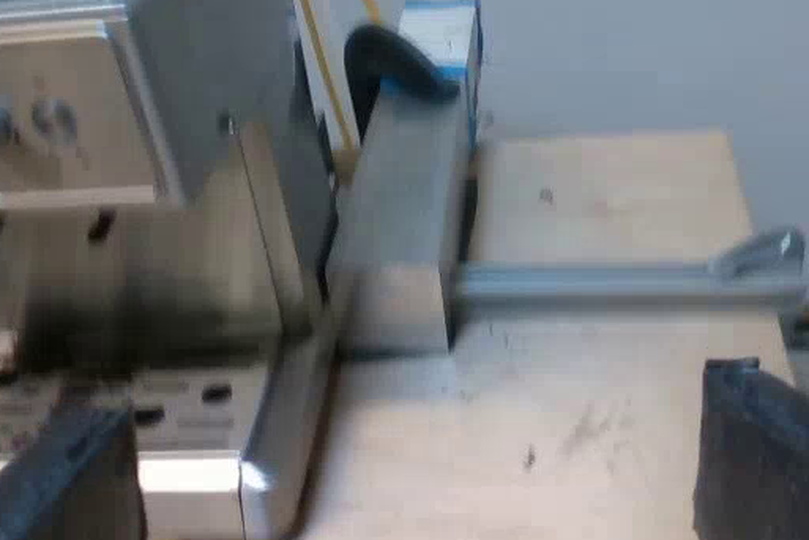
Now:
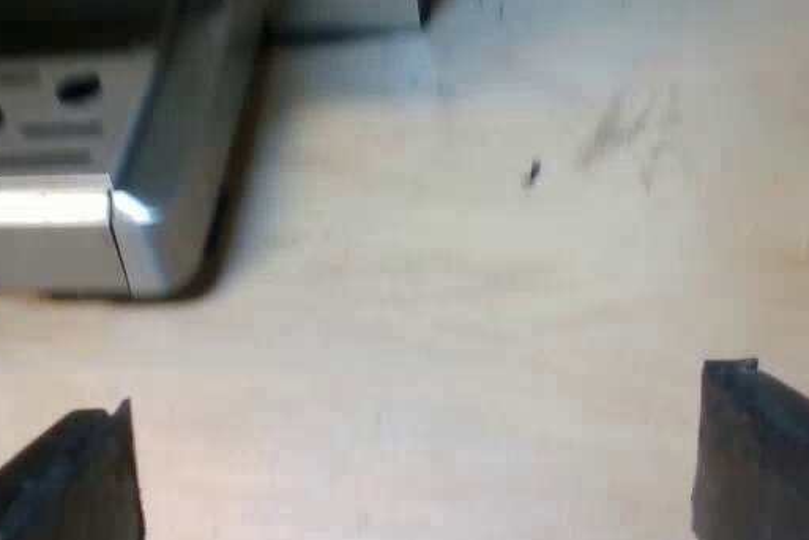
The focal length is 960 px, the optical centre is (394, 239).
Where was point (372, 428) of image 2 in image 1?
out of view
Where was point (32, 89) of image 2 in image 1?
[184, 393]
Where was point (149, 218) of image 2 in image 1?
[263, 487]
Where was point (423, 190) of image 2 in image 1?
[451, 470]
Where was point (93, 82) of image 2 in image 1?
[227, 389]
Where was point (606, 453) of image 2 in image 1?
out of view
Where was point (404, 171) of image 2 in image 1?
[437, 456]
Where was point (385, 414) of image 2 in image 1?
out of view
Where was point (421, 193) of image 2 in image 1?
[450, 472]
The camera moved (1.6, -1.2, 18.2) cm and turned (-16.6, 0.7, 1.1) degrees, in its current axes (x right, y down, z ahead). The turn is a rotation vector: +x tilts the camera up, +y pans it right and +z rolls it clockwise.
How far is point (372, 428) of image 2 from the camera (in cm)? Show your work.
Match in image 1: out of view, so can't triangulate
Depth by eye ≈ 34.6 cm
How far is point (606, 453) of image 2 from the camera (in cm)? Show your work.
Match in image 1: out of view, so can't triangulate
Depth by eye ≈ 32.9 cm
